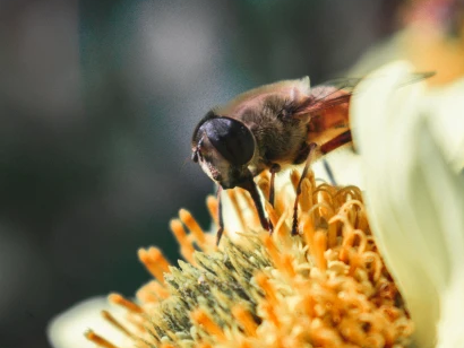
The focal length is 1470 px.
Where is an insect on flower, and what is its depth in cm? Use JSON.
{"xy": [271, 136], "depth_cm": 8.5}
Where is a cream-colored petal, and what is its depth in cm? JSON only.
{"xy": [419, 217], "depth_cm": 6.9}
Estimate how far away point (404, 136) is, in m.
0.067
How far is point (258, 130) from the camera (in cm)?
8.5
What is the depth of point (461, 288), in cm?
6.9
